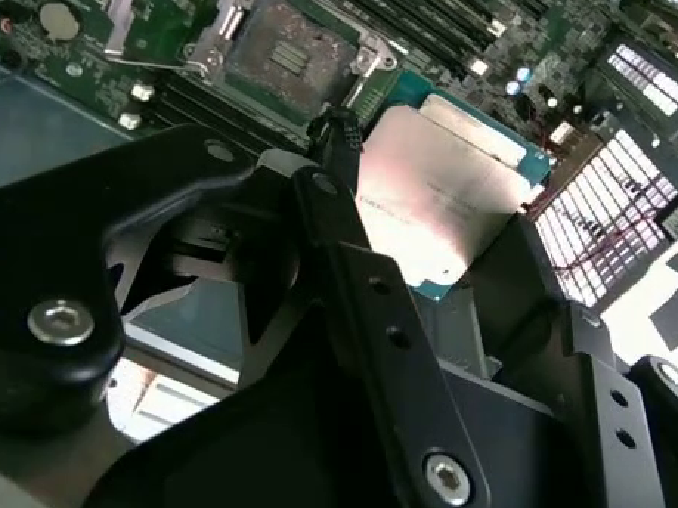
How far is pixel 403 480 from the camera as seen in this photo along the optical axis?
6.2 centimetres

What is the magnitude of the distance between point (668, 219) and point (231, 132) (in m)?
0.242

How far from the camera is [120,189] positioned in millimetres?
89

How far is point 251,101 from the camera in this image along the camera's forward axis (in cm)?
34.1

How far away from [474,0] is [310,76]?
98 mm

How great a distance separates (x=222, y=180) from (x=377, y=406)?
0.172ft

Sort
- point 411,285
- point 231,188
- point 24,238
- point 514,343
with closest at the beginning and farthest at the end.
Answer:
1. point 24,238
2. point 231,188
3. point 514,343
4. point 411,285

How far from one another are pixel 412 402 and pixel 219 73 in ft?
0.976

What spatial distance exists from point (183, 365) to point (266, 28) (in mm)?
182

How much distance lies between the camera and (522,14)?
303mm

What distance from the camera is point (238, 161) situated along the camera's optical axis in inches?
4.35

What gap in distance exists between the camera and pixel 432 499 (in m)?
0.061

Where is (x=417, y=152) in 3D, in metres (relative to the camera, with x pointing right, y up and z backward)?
(0.020, 0.025, -0.144)

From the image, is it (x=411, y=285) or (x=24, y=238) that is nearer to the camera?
(x=24, y=238)

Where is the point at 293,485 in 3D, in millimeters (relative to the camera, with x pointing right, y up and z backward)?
(-5, -25, -65)

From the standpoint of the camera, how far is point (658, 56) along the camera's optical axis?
0.259 meters

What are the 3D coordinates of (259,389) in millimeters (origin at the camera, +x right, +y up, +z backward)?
(-10, -17, -75)

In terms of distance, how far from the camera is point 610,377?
99mm

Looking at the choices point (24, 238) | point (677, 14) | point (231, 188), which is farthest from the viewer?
point (677, 14)

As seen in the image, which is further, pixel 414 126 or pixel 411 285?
pixel 411 285

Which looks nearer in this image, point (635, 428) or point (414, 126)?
point (635, 428)

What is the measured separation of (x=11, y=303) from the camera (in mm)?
66

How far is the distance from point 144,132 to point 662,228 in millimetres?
285
